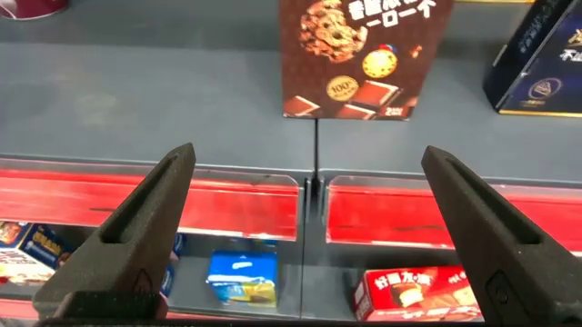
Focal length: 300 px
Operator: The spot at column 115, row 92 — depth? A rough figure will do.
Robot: ~24 centimeters.
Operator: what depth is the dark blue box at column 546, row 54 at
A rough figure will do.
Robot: ~18 centimeters.
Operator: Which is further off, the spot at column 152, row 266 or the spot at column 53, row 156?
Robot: The spot at column 53, row 156.
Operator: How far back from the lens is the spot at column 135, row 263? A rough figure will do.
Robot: ~7 centimeters.
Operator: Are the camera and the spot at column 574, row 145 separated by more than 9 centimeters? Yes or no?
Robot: Yes.
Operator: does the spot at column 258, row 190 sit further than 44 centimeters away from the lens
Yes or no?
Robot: No.
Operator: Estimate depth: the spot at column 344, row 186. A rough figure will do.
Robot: ~18 centimeters.
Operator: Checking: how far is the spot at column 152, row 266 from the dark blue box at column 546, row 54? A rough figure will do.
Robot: ~24 centimeters.
